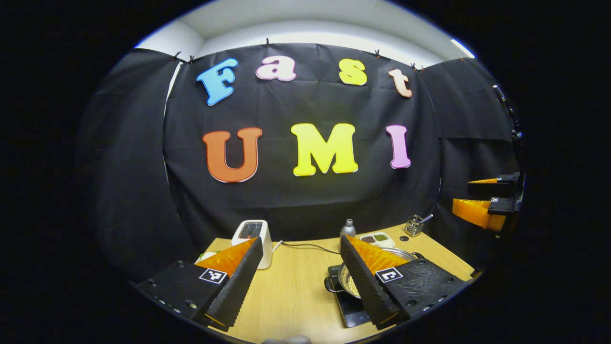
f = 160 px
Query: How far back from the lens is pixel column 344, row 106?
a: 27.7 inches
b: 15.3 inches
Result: a
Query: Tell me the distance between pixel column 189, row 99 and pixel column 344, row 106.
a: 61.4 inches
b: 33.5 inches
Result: b
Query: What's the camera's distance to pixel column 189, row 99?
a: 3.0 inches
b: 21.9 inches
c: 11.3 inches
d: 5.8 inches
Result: b
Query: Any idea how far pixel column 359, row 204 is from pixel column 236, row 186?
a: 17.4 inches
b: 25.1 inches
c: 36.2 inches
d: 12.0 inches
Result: b
